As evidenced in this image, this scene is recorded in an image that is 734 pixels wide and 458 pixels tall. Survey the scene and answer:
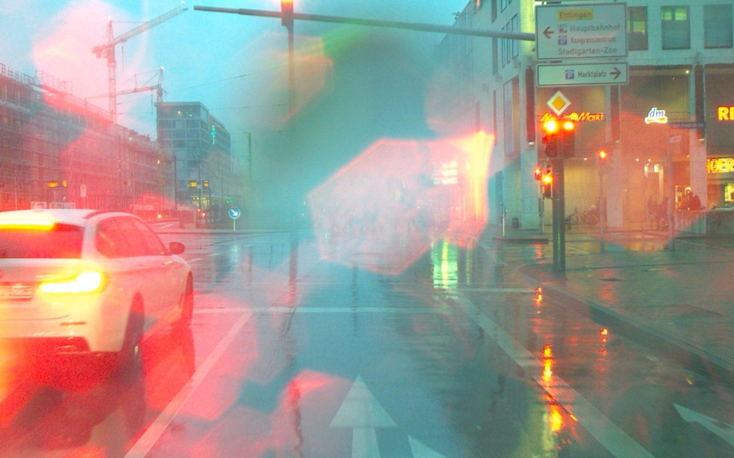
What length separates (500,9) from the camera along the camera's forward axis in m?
20.3

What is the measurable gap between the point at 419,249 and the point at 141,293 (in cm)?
5921

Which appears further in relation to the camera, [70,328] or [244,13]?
[244,13]

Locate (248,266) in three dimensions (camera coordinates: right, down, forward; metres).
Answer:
(-6.47, 1.96, 49.34)

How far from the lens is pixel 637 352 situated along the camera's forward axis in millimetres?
20156

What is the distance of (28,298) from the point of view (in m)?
7.66

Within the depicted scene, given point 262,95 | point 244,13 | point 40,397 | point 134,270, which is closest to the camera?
point 40,397

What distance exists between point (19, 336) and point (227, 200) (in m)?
41.9

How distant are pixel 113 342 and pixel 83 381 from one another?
0.40 meters

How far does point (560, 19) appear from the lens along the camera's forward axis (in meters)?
20.2

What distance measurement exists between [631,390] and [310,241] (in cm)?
3116

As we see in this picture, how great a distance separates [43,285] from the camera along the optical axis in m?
7.68

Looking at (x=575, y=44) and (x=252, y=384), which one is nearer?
(x=252, y=384)

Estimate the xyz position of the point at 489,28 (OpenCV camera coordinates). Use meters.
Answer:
(2.79, -4.34, 20.45)

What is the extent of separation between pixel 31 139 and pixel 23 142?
0.07 metres

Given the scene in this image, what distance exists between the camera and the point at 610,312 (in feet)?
40.3

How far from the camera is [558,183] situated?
60775 millimetres

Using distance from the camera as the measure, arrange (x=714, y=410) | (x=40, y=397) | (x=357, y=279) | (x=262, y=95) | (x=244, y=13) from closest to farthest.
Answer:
(x=714, y=410)
(x=40, y=397)
(x=244, y=13)
(x=262, y=95)
(x=357, y=279)

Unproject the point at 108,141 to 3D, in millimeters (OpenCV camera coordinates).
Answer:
(-2253, -726, 7892)

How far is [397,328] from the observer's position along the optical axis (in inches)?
2617

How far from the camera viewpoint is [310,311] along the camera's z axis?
538 inches

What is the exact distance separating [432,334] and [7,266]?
59.7 m

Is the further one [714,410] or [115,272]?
[115,272]
